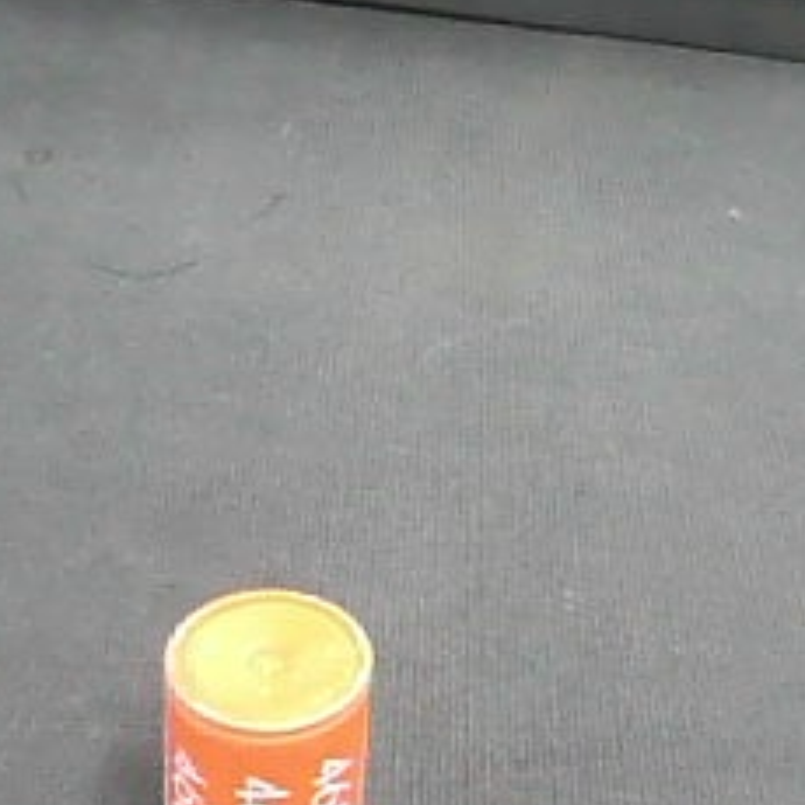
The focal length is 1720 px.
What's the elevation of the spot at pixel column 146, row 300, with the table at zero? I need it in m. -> around 0.000 meters
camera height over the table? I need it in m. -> around 0.352 meters
